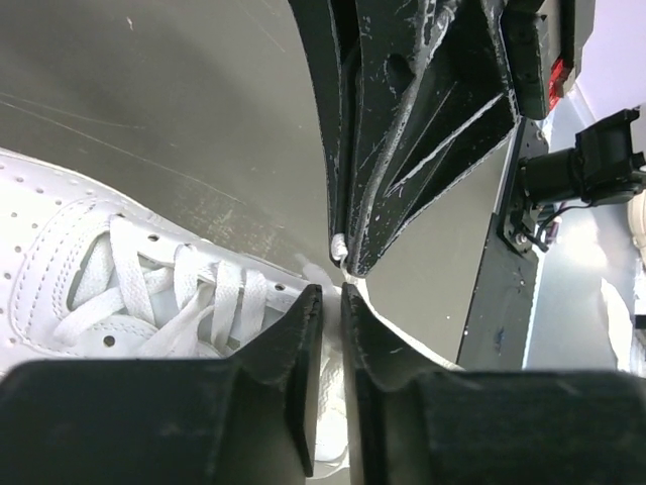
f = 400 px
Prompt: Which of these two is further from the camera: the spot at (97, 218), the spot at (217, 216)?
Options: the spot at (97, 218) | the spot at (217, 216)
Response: the spot at (217, 216)

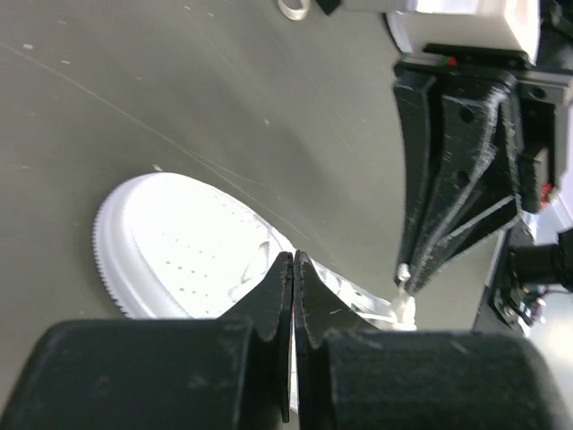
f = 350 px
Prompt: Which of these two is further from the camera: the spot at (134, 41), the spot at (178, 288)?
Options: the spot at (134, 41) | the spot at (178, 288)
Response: the spot at (134, 41)

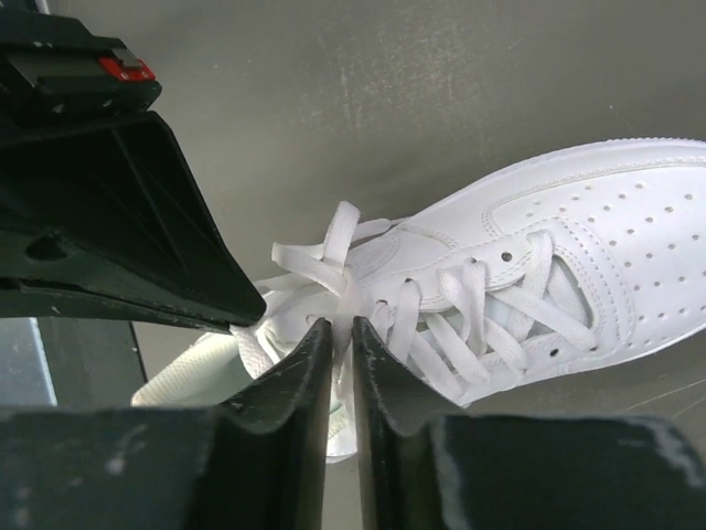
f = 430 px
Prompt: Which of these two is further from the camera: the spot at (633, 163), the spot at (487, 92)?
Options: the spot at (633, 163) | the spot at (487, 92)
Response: the spot at (487, 92)

